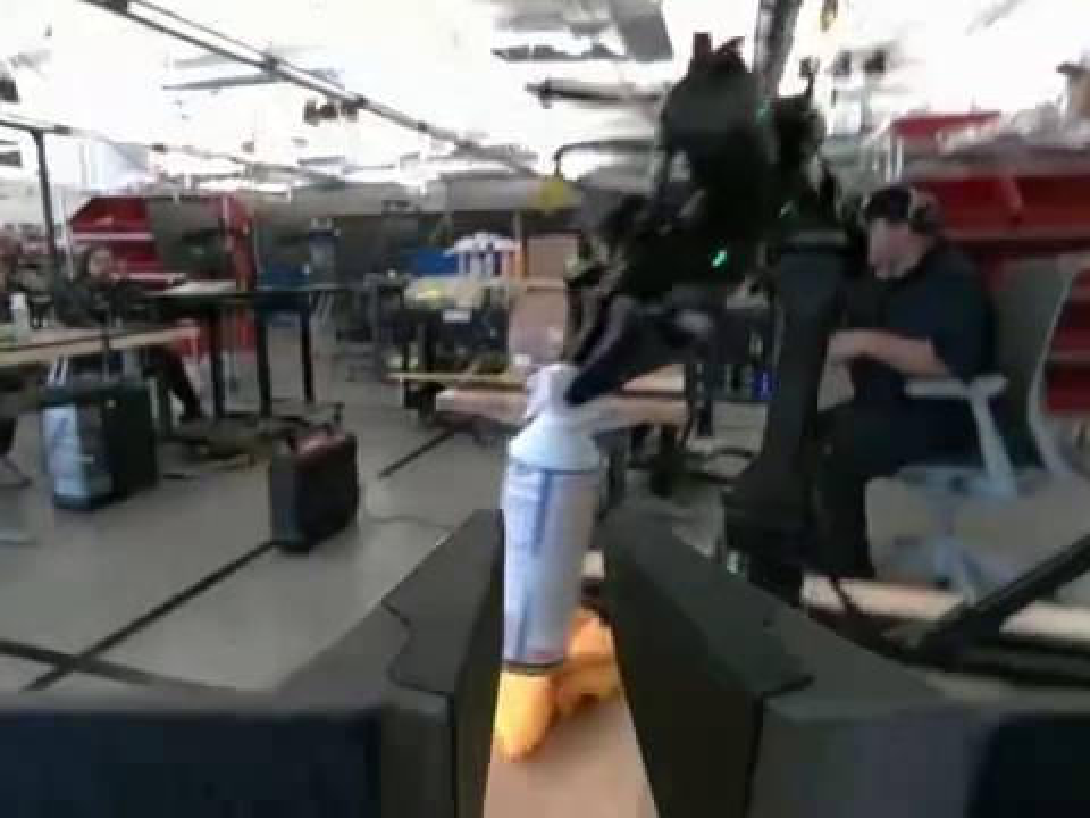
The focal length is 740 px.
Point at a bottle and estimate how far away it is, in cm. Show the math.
Position in the image: (552, 455)
Edges: (547, 669), (554, 365)
Size in pixels = √((554 - 547)² + (669 - 365)²) = 304 px
Actual size ≈ 21.0 cm
Distance from the camera = focal length · actual size / size in pixels = 740 · 21.0 / 304 = 51.1 cm
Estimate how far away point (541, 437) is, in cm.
48.5
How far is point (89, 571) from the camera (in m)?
2.795
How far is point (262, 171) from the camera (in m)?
5.195
